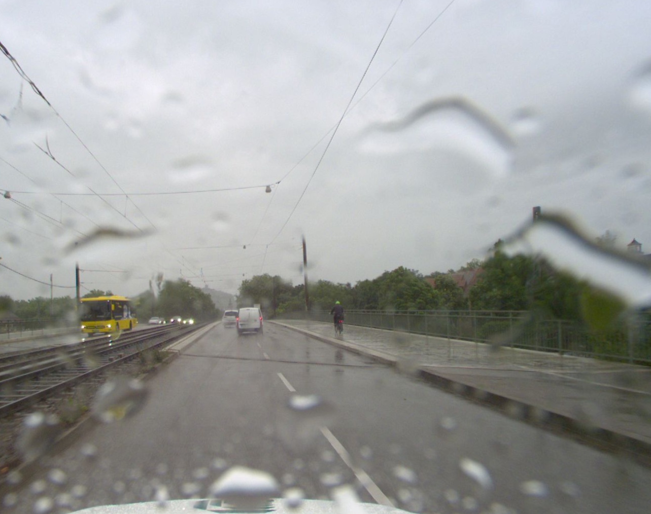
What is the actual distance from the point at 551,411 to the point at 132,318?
141 ft

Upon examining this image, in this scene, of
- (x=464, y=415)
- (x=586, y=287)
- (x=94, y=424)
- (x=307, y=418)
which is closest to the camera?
(x=94, y=424)

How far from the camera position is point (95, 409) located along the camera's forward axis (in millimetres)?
6639

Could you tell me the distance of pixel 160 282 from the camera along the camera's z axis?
207 ft

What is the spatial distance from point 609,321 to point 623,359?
1097 millimetres

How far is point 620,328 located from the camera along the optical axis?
1433 cm

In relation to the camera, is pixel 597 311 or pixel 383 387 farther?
pixel 597 311

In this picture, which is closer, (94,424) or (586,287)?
(94,424)

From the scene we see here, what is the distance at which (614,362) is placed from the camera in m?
13.4

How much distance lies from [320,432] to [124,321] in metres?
39.0

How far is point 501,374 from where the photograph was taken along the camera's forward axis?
36.7ft

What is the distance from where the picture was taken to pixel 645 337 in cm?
1219

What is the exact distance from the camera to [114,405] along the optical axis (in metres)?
7.47

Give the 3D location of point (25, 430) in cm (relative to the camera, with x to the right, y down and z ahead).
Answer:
(-387, 219, 551)

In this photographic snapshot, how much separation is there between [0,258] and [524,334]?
3339 cm

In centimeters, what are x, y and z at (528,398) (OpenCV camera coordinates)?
(307, 225, 838)

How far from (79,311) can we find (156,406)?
33424mm

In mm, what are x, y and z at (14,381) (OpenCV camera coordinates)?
(-7055, 2755, 9783)

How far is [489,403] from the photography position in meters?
8.91

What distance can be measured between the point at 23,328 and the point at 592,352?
45376mm

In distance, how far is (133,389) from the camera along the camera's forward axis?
9051 millimetres

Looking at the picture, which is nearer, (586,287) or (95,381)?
(95,381)

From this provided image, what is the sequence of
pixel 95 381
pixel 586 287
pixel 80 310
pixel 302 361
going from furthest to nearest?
1. pixel 586 287
2. pixel 80 310
3. pixel 302 361
4. pixel 95 381
